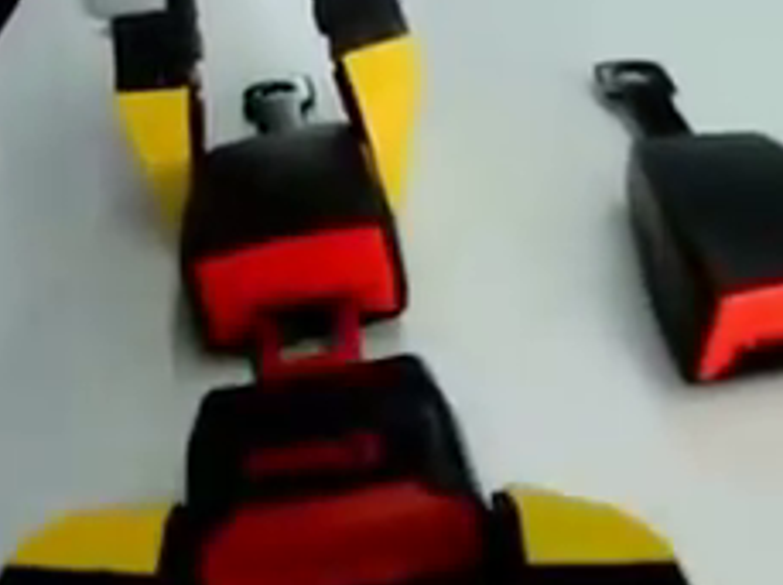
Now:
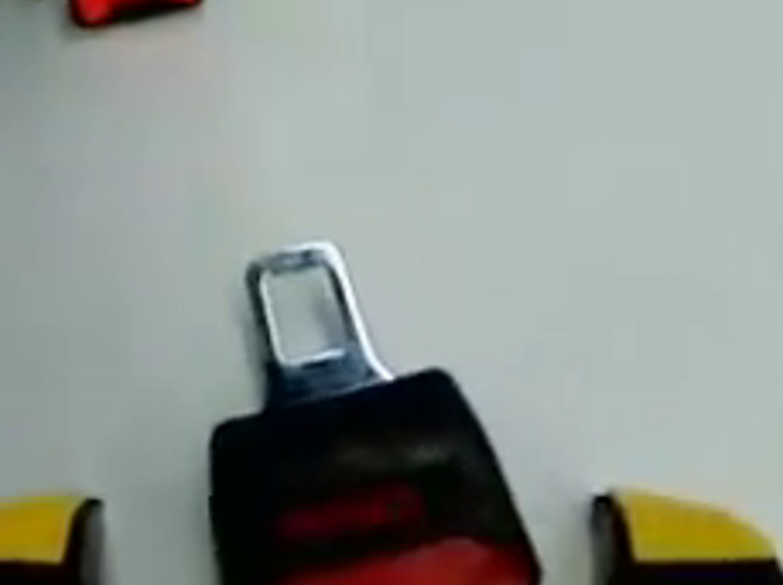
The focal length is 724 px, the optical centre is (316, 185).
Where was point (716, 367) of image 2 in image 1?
out of view
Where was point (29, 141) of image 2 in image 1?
out of view
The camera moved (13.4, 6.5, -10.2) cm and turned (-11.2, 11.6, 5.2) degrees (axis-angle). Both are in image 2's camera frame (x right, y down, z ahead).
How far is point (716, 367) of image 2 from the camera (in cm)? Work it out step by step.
Match in image 1: out of view, so can't triangulate
Depth ≈ 13.9 cm
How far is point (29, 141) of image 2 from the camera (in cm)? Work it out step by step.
Match in image 1: out of view, so can't triangulate
Depth ≈ 21.8 cm
